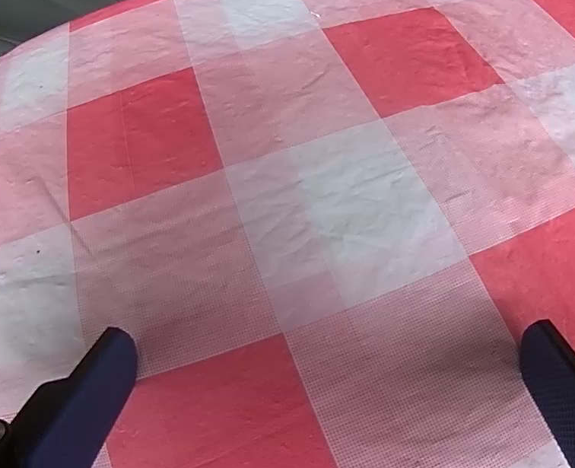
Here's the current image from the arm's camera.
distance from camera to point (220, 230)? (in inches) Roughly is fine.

Looks like 5 in.

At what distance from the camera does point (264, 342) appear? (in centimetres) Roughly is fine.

Depth: 12 cm.

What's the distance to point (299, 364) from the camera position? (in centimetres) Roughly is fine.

Around 12 cm.

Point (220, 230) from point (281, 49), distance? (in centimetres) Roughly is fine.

My estimate is 8 cm.

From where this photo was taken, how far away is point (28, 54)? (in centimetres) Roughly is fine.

20 cm, roughly.

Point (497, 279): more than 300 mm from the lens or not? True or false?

False

